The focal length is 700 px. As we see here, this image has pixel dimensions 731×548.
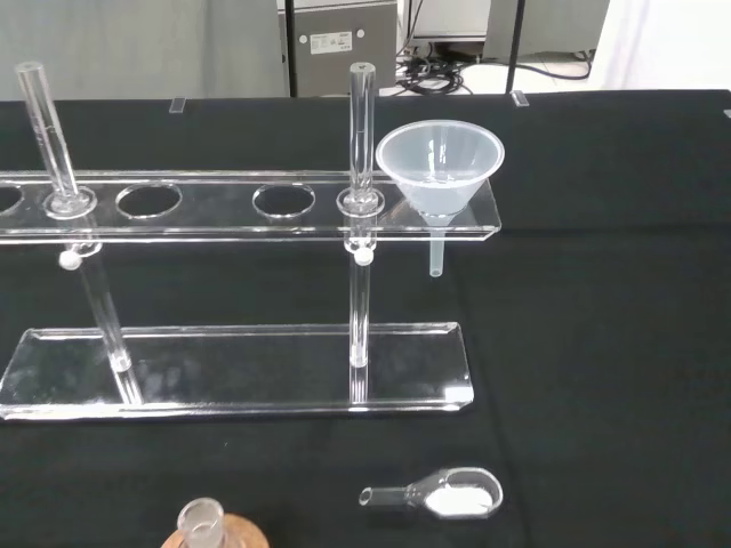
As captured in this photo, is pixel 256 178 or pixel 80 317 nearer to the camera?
pixel 256 178

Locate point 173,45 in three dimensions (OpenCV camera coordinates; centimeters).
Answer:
(-46.8, -55.2, 168.3)

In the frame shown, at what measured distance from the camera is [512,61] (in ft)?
6.722

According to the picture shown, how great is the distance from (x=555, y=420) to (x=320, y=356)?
21.1 centimetres

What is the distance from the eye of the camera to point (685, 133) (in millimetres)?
965

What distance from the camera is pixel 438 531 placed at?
0.511 metres

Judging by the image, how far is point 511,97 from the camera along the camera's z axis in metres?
1.028

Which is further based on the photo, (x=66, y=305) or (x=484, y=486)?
(x=66, y=305)

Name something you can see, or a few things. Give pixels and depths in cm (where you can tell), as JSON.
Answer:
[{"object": "clear stand", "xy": [240, 377]}, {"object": "funnel", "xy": [440, 166], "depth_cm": 52.1}]

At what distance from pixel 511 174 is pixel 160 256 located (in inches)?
17.06

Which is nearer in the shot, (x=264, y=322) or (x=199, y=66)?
(x=264, y=322)

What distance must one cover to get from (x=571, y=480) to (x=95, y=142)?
27.60 inches

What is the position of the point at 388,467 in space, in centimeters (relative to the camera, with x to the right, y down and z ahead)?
(1.6, 15.2, 55.0)

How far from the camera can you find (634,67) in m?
1.404

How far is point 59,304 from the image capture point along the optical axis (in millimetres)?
677

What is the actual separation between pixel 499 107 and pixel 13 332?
691 millimetres

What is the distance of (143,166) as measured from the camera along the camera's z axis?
863 millimetres

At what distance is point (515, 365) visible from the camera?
24.94 inches
